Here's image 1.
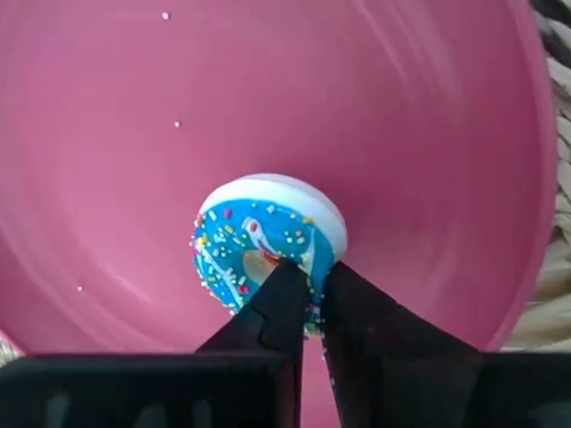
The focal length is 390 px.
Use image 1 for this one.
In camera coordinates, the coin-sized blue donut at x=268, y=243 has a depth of 10.4 cm.
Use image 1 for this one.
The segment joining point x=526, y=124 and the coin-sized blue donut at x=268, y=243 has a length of 6.5 cm.
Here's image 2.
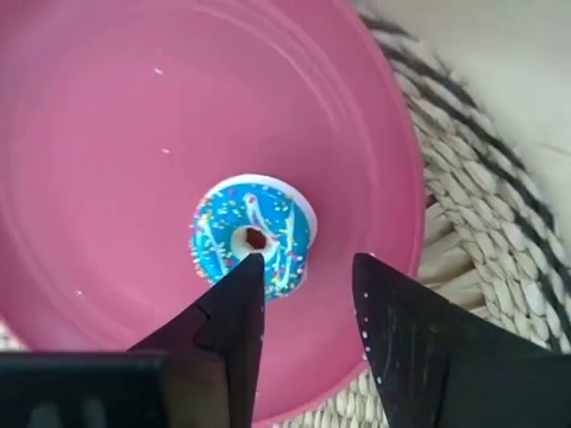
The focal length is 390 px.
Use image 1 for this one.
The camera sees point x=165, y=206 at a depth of 13.2 cm.
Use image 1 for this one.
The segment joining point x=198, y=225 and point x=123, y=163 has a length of 4.1 cm.
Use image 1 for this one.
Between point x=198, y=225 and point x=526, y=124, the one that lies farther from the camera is point x=198, y=225.
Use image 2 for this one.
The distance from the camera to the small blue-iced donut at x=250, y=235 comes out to 14.6 cm.
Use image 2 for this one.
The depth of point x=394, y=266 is 13.3 cm.
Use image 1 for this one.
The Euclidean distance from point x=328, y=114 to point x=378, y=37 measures 2.2 cm.
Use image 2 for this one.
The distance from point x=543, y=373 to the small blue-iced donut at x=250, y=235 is 11.1 cm.
